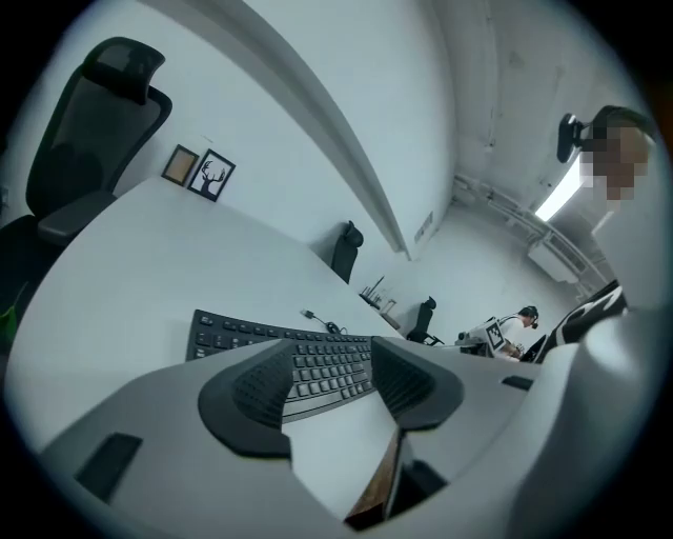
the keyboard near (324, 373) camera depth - 0.21 m
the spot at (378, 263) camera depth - 2.11 m
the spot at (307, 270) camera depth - 0.65 m
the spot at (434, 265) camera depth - 2.51 m
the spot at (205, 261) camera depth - 0.26 m
